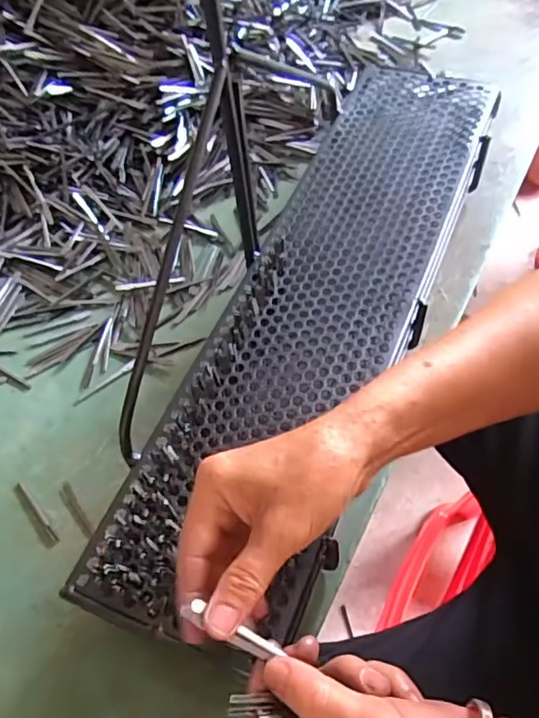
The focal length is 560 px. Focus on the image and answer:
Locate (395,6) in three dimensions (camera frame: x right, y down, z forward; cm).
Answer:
(18.4, -50.6, 86.6)

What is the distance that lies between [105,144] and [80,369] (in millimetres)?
296

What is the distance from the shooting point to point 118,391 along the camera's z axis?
51.2cm

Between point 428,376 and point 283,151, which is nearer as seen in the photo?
point 428,376

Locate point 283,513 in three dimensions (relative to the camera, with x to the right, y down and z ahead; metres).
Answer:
(0.007, 0.076, 0.263)

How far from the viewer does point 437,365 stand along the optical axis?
308mm

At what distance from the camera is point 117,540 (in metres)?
0.348

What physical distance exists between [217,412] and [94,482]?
13.0 centimetres

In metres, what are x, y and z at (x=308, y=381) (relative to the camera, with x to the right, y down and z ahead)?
(0.029, 0.020, 0.415)

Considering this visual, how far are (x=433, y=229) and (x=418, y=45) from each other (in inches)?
17.17

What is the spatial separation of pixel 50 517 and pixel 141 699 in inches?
6.33

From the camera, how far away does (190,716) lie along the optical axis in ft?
1.130

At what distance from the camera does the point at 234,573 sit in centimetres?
25.9

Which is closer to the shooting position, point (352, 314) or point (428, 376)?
point (428, 376)

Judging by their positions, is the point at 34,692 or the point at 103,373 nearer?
the point at 34,692

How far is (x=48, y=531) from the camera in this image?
0.435 metres

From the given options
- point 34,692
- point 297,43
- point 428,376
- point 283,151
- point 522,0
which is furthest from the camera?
point 522,0

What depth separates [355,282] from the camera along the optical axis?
47.3 centimetres

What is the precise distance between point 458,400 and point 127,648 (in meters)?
0.282

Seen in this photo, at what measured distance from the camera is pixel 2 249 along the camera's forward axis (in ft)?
2.013

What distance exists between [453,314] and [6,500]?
16.90 inches

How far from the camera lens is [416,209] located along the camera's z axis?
0.512 m

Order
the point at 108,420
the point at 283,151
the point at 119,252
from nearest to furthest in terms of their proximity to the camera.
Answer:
the point at 108,420
the point at 119,252
the point at 283,151
